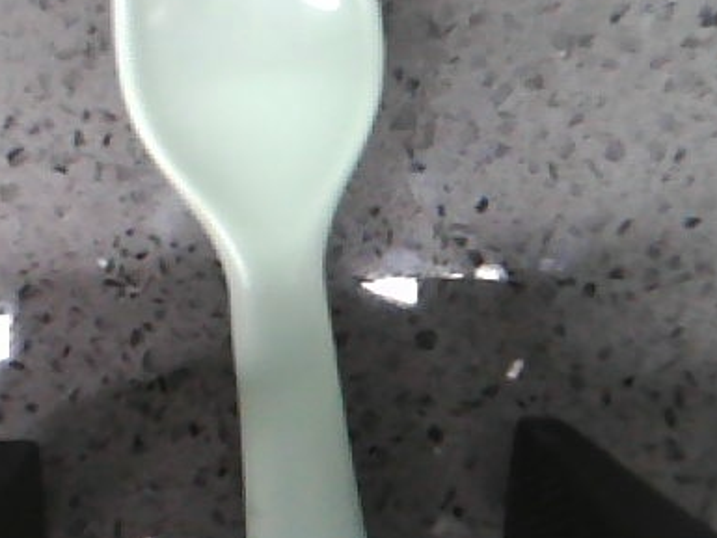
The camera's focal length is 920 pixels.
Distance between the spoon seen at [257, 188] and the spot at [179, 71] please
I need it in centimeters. 1.7
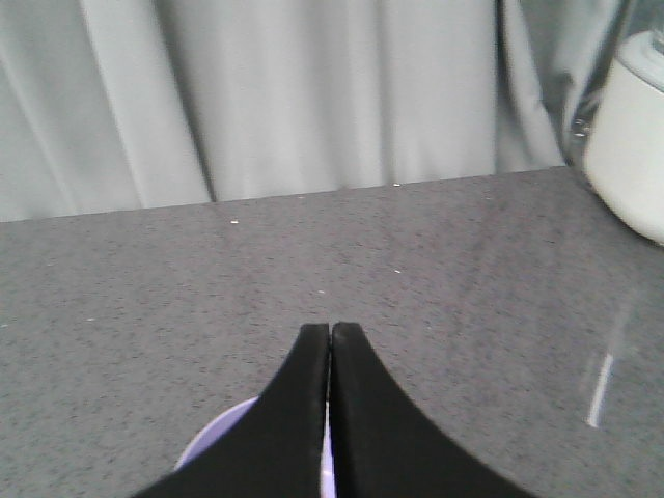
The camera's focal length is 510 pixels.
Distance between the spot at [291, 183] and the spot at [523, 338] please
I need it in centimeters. 35.7
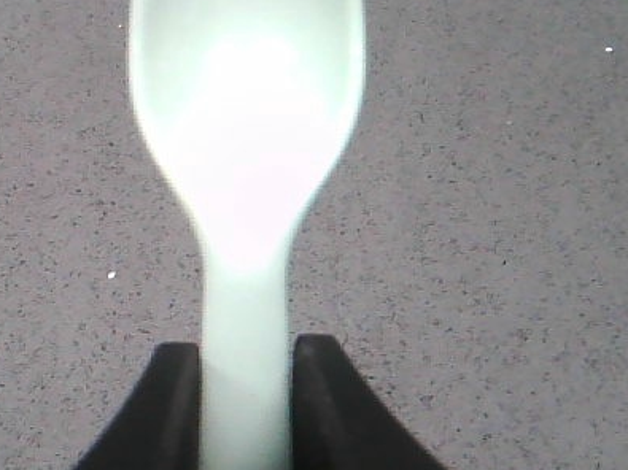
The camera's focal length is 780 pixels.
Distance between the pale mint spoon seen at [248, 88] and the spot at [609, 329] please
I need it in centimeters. 39.9
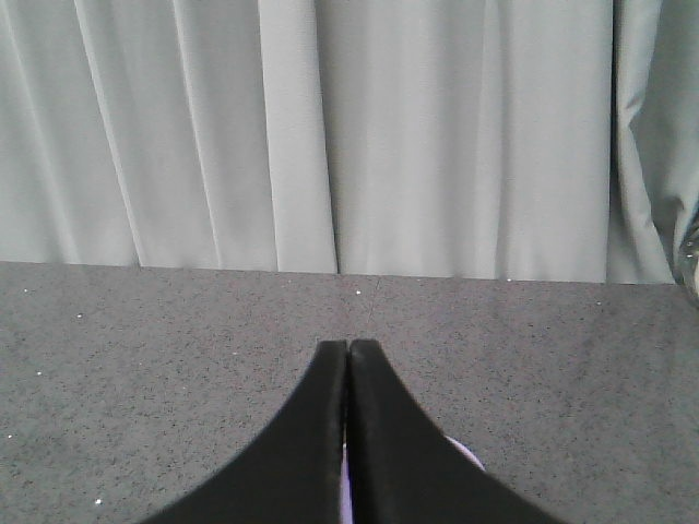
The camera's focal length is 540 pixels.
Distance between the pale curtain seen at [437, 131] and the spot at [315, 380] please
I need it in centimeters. 64.2
